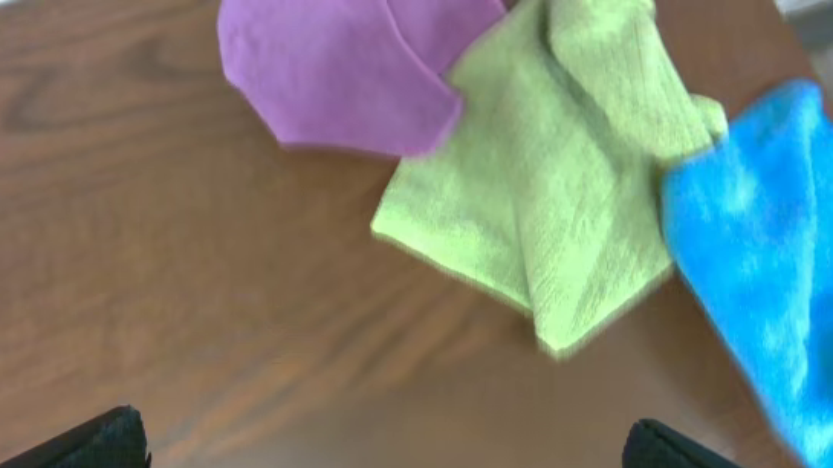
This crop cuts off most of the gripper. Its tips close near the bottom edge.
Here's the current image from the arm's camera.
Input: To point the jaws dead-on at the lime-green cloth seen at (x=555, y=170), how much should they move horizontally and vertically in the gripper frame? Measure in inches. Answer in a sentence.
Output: The sideways and vertical offset from the gripper's axis to the lime-green cloth seen at (x=555, y=170) is 4.2 inches to the right and 0.1 inches up.
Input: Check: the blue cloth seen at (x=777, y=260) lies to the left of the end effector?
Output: no
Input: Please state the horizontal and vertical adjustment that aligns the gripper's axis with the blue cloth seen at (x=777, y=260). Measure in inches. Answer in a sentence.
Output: In the gripper's frame, pointing the fingers straight at the blue cloth seen at (x=777, y=260) calls for a shift of 9.1 inches to the right and 1.6 inches down.
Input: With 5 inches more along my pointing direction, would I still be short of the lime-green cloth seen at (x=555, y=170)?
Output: yes
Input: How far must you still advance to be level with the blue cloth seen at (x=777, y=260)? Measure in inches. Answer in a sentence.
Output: In the gripper's forward direction, the gap from the tips to the blue cloth seen at (x=777, y=260) measures 7.7 inches.
